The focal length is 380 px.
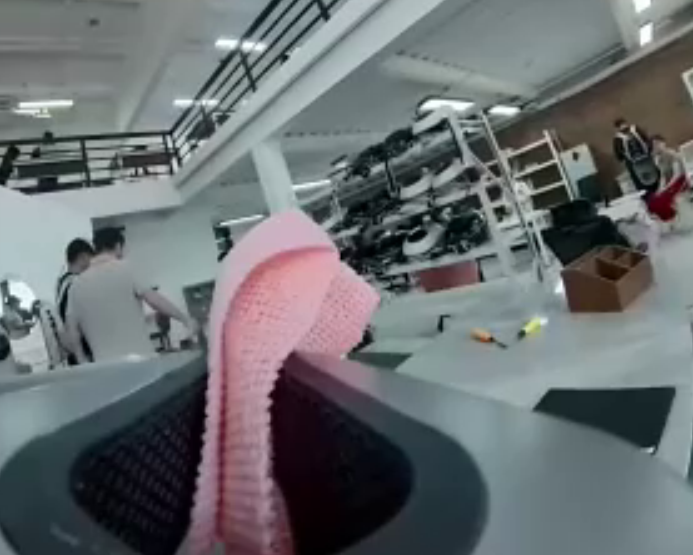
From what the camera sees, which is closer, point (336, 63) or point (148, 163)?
point (336, 63)

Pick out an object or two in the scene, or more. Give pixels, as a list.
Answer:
- cloth [278, 271]

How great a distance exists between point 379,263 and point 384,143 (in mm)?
1047

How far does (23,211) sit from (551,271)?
4.826m

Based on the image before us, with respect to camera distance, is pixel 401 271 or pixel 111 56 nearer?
pixel 401 271

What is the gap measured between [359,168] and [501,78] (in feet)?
10.907

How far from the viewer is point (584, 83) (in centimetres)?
527.5

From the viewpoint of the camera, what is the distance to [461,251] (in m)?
2.873

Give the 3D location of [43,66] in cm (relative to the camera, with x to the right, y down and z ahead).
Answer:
(-491.5, -327.0, 417.1)

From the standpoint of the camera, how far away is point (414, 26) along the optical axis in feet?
7.720

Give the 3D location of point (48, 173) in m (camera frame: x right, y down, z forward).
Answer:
(-4.201, -1.275, 4.130)

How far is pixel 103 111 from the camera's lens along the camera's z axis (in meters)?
5.514

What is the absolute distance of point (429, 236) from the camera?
315.2 centimetres

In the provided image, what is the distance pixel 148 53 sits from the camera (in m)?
4.512

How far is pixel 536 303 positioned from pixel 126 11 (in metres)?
6.200

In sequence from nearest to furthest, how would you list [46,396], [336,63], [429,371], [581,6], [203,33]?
[46,396] → [429,371] → [336,63] → [581,6] → [203,33]

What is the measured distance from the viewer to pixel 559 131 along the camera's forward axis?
19.127 ft

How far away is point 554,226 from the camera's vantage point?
263.4 cm
